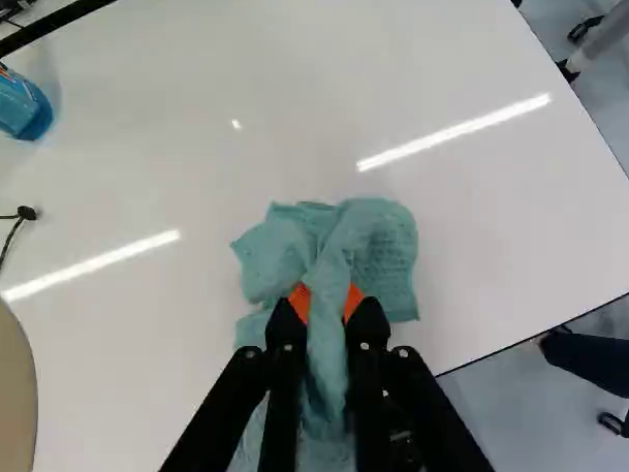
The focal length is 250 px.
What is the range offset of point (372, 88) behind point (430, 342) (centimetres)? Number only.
6.7

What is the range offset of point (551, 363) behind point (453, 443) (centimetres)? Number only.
68.1

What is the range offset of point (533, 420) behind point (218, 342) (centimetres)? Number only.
58.0

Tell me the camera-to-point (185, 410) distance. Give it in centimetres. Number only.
23.0

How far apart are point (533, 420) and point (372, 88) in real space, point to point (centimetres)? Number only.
124.9

